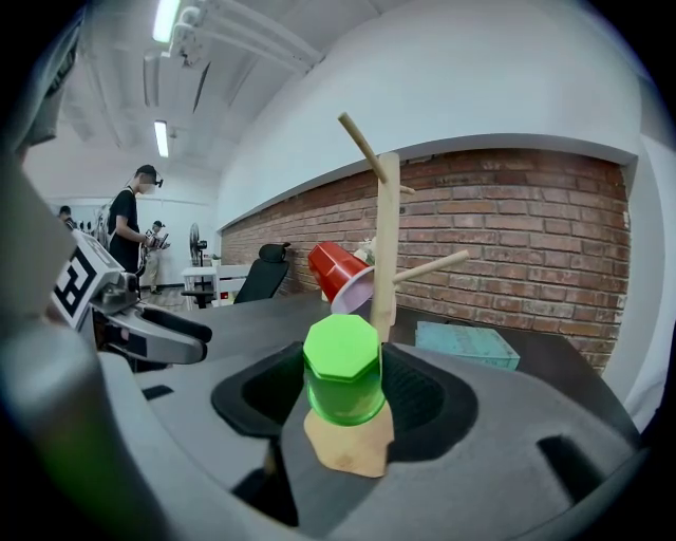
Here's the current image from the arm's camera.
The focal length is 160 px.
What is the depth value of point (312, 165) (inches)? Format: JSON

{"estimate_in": 35.0}

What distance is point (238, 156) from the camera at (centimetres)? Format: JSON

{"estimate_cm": 229.6}

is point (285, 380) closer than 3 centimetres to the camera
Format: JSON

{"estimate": false}

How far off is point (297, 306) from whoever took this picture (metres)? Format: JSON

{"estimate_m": 0.649}

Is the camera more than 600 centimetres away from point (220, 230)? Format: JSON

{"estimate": false}

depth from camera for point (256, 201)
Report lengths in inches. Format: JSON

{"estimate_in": 58.9}

